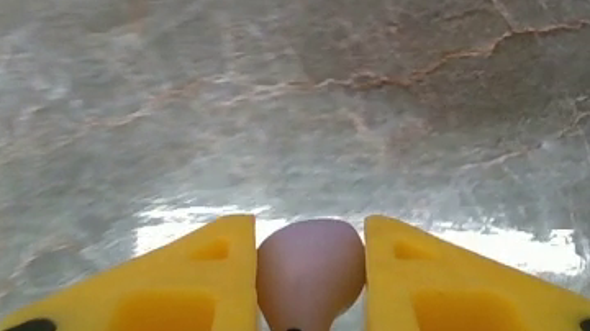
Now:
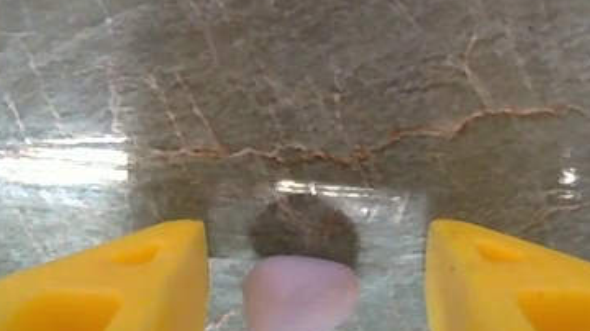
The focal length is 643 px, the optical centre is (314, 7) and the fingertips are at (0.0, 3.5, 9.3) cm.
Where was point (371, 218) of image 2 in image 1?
[431, 133]
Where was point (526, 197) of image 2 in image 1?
[558, 104]
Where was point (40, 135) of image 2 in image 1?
[176, 80]
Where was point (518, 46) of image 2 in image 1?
out of view
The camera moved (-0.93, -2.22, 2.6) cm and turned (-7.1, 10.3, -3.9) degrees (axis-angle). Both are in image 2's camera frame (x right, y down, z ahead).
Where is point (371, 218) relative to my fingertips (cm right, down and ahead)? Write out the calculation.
Same point in image 1: (431, 133)
Lens distortion: small
Corrected for the turn = (431, 133) rotated by (7.1, -10.3, 3.9) degrees = (307, 54)
Parallax in y = 54 - 218 = -164 px
Pixels from centre = 54 - 7 = 47 px
Depth = (focal length · move down - pixels from centre · move ahead) / parallax = (643 · (-2.22) - 47 · 2.6) / (-164) = (-1427.46 - 122.2) / (-164) = -1549.66 / (-164) = 9.4 cm
Right of the camera = (x - centre x) · depth / focal length = (371 - 314) · 9.4 / 643 = 0.8 cm
Down from the camera = (y - centre y) · depth / focal length = (218 - 7) · 9.4 / 643 = 3.1 cm
Offset = (right, down, depth) - fingertips = (0.8, 3.1, 9.4) - (0.0, 3.5, 9.3) = (0.8, -0.4, 0.1) cm
Between the fingers? yes
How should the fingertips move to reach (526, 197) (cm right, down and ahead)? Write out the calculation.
Same point in image 1: (558, 104)
Lens distortion: small
Corrected for the turn = (558, 104) rotated by (7.1, -10.3, 3.9) degrees = (427, 32)
Parallax in y = 32 - 197 = -165 px
Pixels from centre = 32 - 7 = 25 px
Depth = (focal length · move down - pixels from centre · move ahead) / parallax = (643 · (-2.22) - 25 · 2.6) / (-165) = (-1427.46 - 65) / (-165) = -1492.46 / (-165) = 9.0 cm
Right of the camera = (x - centre x) · depth / focal length = (526 - 314) · 9.0 / 643 = 3.0 cm
Down from the camera = (y - centre y) · depth / focal length = (197 - 7) · 9.0 / 643 = 2.7 cm
Offset = (right, down, depth) - fingertips = (3.0, 2.7, 9.0) - (0.0, 3.5, 9.3) = (3.0, -0.8, -0.3) cm
Between the fingers? maybe
